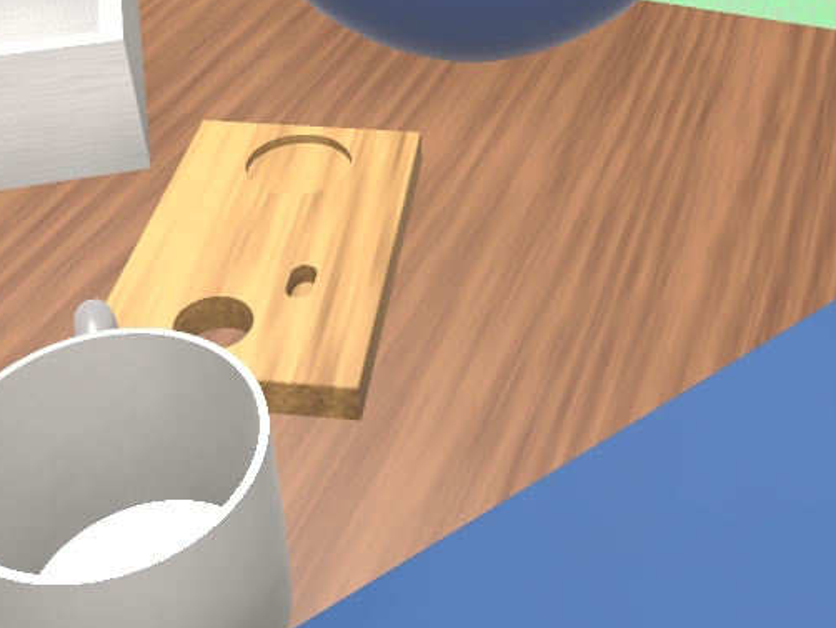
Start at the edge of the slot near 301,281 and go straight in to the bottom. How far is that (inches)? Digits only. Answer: 0.3
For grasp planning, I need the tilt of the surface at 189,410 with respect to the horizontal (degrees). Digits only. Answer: 89
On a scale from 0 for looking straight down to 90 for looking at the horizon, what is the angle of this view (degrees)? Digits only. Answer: 47
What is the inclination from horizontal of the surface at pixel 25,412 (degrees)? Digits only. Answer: 90
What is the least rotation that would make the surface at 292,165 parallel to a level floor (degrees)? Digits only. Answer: 0
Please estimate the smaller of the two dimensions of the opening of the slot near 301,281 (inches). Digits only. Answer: 0.4
